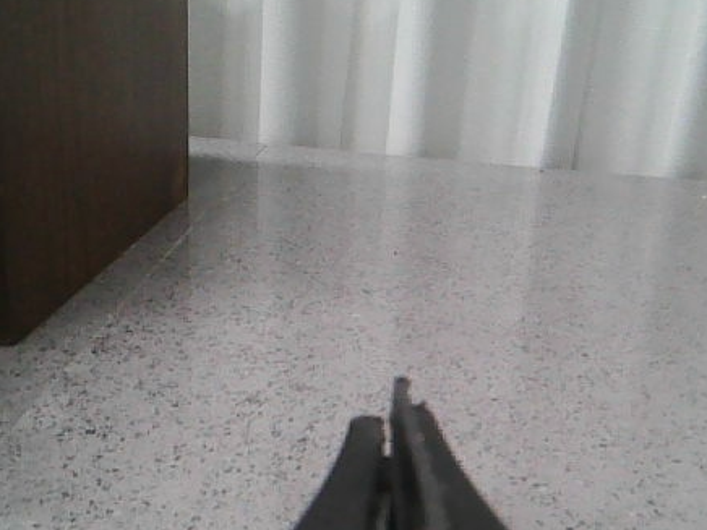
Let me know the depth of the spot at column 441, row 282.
46.9 centimetres
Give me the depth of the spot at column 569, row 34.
72.1 centimetres
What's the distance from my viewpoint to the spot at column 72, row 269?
41.1 centimetres
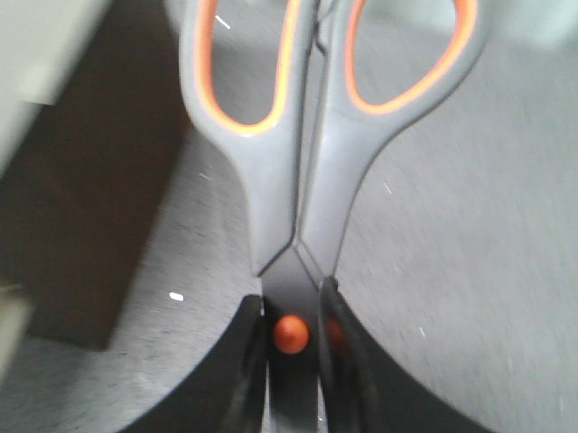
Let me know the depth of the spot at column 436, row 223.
45.7 centimetres
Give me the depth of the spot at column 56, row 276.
26.2 centimetres
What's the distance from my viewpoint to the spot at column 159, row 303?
39.8 centimetres
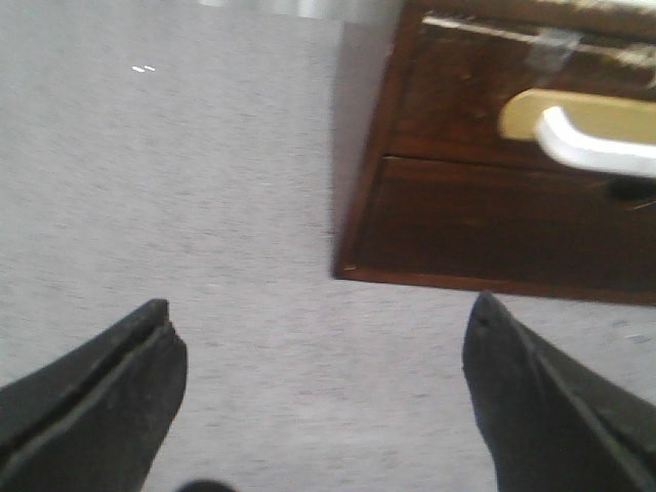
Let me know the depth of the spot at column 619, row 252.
34.7 centimetres
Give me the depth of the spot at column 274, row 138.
47.3 centimetres
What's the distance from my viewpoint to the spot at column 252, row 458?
27.2 centimetres
